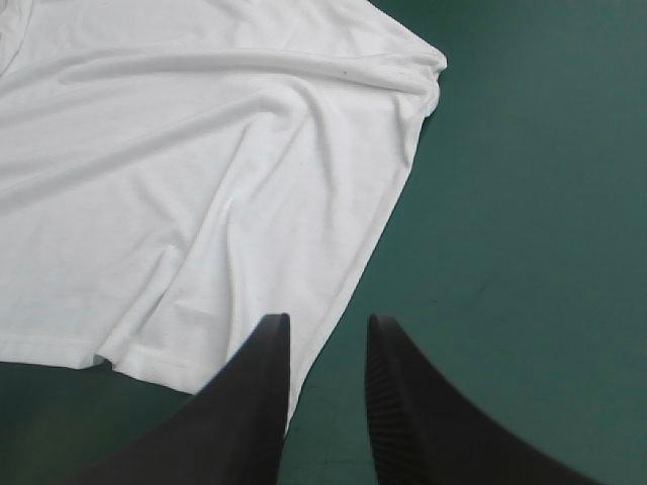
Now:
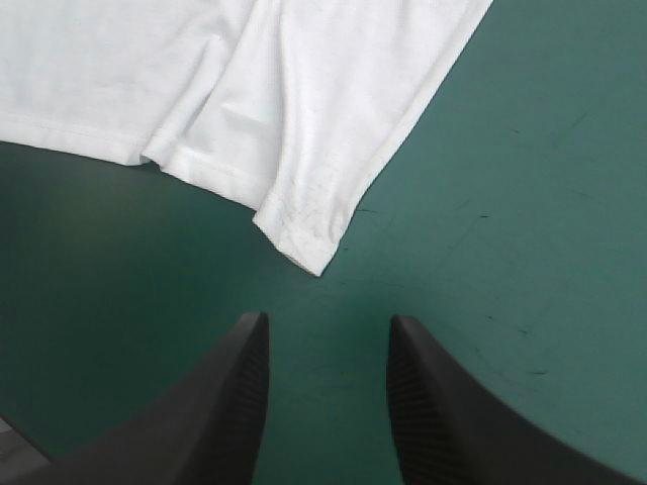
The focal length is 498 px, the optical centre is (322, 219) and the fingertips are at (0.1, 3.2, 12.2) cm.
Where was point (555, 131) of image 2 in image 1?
[466, 299]
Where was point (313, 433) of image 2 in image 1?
out of view
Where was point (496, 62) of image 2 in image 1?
[408, 246]
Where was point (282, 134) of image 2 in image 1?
[231, 323]
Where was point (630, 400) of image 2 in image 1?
out of view
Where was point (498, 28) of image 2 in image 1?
[405, 221]
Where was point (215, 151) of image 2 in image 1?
[167, 345]
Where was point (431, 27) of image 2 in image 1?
[351, 225]
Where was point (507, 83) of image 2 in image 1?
[420, 262]
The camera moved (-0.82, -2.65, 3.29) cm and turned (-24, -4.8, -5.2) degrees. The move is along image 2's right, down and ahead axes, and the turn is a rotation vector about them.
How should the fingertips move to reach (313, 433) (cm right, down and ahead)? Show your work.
Same point in image 1: out of view, so can't triangulate
Depth ≈ 28.9 cm
Right of the camera = (x − centre x) × depth ÷ focal length = (313 − 322) × 28.9 ÷ 498 = -0.5 cm
Down from the camera = (y − centre y) × depth ÷ focal length = (433 − 219) × 28.9 ÷ 498 = 12.4 cm
Offset = (right, down, depth) − fingertips = (-0.5, 12.4, 28.9) − (0.1, 3.2, 12.2) = (-0.6, 9.2, 16.7) cm
Between the fingers? no
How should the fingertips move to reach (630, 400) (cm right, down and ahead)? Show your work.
Same point in image 1: out of view, so can't triangulate
Depth ≈ 27.1 cm
Right of the camera ≈ 16.6 cm
Down from the camera ≈ 9.8 cm
Offset = (right, down, depth) − fingertips = (16.6, 9.8, 27.1) − (0.1, 3.2, 12.2) = (16.5, 6.6, 14.9) cm
Between the fingers? no
